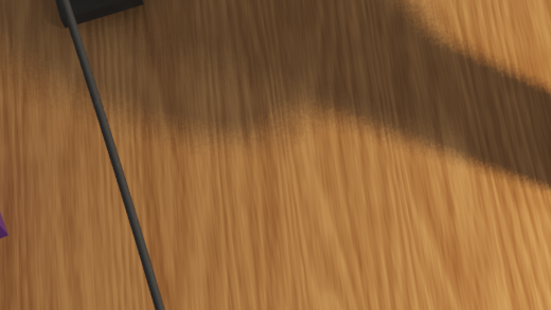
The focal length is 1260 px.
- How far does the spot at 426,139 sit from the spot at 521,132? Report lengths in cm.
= 5.6
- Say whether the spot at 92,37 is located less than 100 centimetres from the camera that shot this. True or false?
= true
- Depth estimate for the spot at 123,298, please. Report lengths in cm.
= 72.0
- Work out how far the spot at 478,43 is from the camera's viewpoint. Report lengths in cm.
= 76.2
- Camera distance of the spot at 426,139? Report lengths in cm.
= 74.1
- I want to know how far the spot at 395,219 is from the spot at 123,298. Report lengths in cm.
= 16.1
